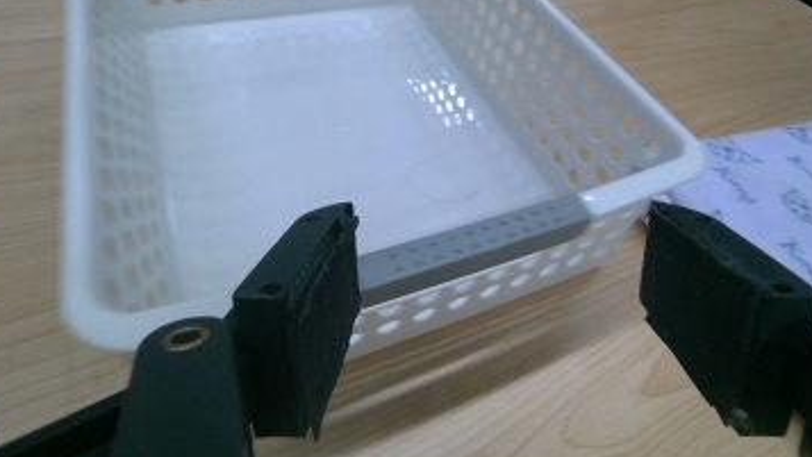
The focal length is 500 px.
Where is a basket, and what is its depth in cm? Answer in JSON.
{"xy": [651, 151], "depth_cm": 20.7}
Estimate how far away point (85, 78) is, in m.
0.17
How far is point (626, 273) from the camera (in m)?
0.25
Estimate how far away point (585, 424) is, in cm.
19.9
